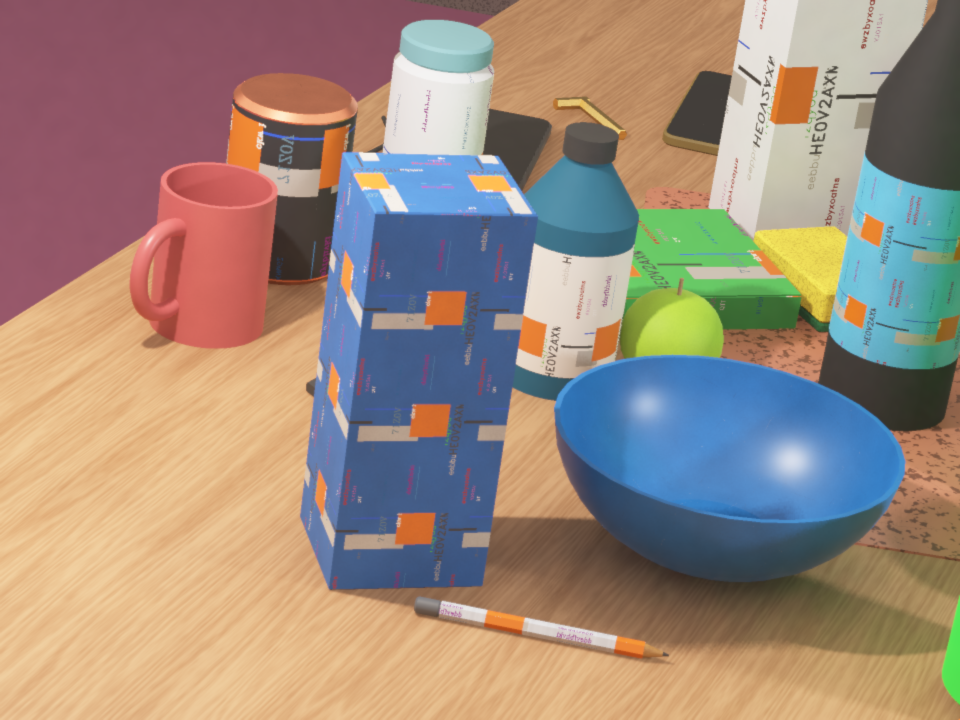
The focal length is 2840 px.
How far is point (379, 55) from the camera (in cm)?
393.2
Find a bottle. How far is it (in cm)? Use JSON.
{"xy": [576, 264], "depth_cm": 156.8}
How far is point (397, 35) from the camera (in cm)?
401.6
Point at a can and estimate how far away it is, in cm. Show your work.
Pixel: (298, 160)
Edge pixels: (275, 284), (298, 74)
Span in pixels = √((298 − 275)² + (284 − 74)²) = 211 px
Actual span ≈ 12.7 cm
Distance = focal length × actual span / span in pixels = 2840 × 12.7 / 211 = 170.9 cm
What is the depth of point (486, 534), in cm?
139.4
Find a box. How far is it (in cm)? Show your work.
Pixel: (415, 369)
Edge pixels: (393, 587), (443, 155)
Span in pixels = √((443 − 393)² + (587 − 155)²) = 435 px
Actual span ≈ 21.3 cm
Distance = focal length × actual span / span in pixels = 2840 × 21.3 / 435 = 139.1 cm
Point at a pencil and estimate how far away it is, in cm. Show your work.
Pixel: (535, 628)
Edge pixels: (415, 604), (668, 655)
Span in pixels = √((668 − 415)² + (655 − 604)²) = 258 px
Actual span ≈ 12.4 cm
Distance = focal length × actual span / span in pixels = 2840 × 12.4 / 258 = 136.5 cm
